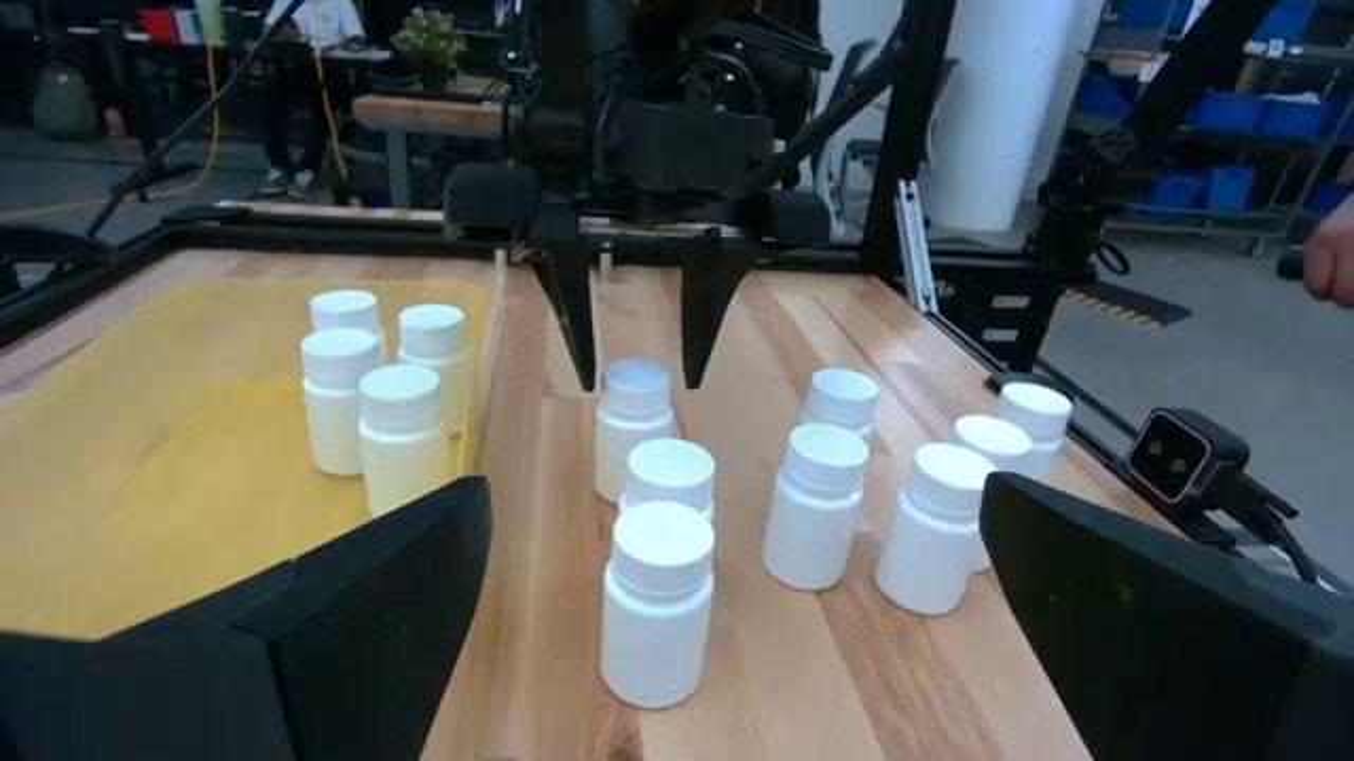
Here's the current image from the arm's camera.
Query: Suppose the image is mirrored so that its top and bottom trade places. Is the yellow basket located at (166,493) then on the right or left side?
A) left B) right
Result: A) left
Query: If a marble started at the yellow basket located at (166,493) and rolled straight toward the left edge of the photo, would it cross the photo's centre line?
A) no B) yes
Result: A) no
